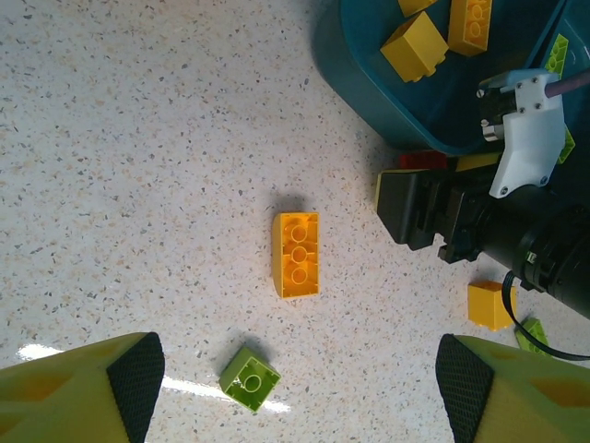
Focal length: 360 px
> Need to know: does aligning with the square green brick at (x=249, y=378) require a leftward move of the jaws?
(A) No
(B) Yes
B
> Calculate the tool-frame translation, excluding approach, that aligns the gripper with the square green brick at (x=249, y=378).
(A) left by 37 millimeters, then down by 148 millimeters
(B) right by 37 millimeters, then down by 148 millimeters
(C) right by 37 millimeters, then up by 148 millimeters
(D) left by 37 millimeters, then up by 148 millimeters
A
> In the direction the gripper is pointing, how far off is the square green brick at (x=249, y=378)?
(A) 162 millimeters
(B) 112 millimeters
B
